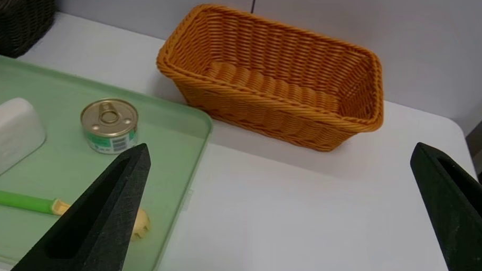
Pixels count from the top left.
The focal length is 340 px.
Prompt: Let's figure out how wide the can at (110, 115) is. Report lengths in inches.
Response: about 2.4in

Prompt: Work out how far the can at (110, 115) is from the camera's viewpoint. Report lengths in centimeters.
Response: about 41.5cm

